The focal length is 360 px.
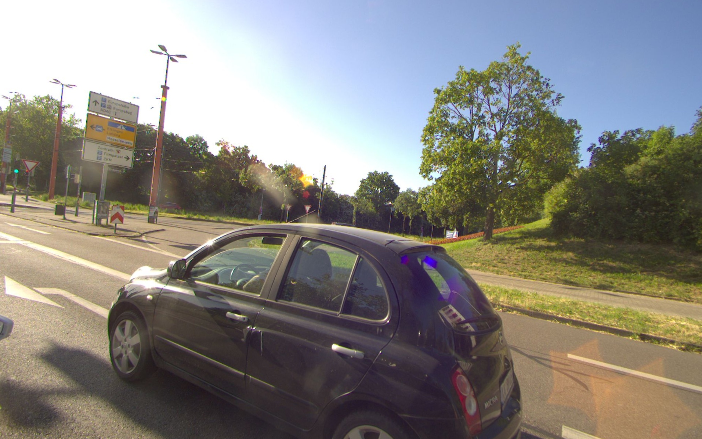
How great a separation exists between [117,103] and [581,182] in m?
25.7

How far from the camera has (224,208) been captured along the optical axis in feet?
235

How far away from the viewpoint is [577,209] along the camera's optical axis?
806 inches

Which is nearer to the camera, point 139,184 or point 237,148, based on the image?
point 139,184

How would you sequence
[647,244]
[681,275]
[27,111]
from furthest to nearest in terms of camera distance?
1. [27,111]
2. [647,244]
3. [681,275]

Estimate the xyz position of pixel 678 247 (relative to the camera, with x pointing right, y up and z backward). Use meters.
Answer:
(14.87, -1.23, -16.33)

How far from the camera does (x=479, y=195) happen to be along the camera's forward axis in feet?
61.5

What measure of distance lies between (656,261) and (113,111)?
1044 inches

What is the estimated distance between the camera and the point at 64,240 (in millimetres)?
12275

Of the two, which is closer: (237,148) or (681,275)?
(681,275)

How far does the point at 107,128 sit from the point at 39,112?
6534 centimetres

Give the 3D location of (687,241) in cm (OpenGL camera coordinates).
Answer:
(1522, -99, -1627)

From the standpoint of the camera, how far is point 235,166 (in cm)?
7393

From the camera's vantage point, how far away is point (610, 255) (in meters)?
17.0

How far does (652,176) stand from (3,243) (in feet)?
90.8

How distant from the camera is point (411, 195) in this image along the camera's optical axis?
54.7 m

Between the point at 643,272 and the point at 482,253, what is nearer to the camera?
the point at 643,272

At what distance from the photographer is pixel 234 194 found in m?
72.7

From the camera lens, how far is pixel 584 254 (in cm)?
1783

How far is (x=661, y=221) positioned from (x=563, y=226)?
4.46 meters

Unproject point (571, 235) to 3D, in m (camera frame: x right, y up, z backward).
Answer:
(12.23, -0.84, -20.01)

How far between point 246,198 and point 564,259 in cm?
6443

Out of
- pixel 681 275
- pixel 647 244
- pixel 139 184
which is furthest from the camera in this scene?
pixel 139 184
